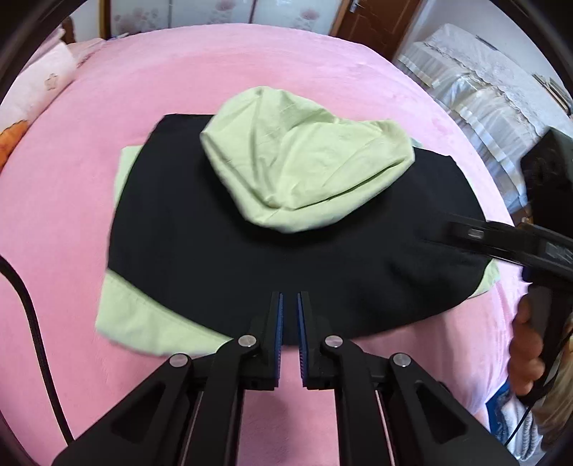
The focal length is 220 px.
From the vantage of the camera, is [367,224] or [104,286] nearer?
[104,286]

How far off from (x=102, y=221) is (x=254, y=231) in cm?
16.9

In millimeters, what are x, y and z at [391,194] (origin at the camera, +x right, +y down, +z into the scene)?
(138, -62, 257)

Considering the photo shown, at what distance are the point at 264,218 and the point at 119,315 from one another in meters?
0.149

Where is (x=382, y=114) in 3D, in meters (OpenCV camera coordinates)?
(0.218, -0.286, 0.395)

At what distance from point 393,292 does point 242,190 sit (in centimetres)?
17.7

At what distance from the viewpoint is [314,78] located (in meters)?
0.420

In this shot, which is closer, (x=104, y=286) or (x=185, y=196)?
(x=104, y=286)

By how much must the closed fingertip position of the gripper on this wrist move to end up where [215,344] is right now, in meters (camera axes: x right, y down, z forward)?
(-0.053, 0.042, 0.019)

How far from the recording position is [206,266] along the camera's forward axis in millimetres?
173

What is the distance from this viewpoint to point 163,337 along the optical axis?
0.461 feet

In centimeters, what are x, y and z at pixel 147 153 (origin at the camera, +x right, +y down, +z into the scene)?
(-16.0, -10.4, 20.4)

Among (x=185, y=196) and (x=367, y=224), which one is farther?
(x=367, y=224)

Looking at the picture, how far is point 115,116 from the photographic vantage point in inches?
9.92

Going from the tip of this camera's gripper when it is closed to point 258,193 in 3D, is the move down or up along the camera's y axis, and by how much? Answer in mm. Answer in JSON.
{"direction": "up", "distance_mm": 76}

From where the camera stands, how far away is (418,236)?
237 millimetres

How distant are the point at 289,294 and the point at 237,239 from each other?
0.065 metres

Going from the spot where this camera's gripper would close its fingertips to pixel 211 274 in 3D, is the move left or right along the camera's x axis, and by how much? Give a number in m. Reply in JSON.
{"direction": "left", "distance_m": 0.060}

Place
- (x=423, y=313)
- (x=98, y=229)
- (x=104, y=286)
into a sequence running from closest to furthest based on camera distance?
(x=104, y=286) → (x=98, y=229) → (x=423, y=313)

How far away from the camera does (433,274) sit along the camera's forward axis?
220mm

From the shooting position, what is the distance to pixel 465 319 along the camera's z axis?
210 mm

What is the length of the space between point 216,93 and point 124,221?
0.953 feet

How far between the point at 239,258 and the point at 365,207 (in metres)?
0.151

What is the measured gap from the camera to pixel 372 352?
17.5 centimetres

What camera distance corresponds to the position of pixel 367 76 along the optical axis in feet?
1.764

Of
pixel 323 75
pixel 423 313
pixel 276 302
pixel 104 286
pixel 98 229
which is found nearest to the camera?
pixel 276 302

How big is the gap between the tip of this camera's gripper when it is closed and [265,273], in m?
0.055
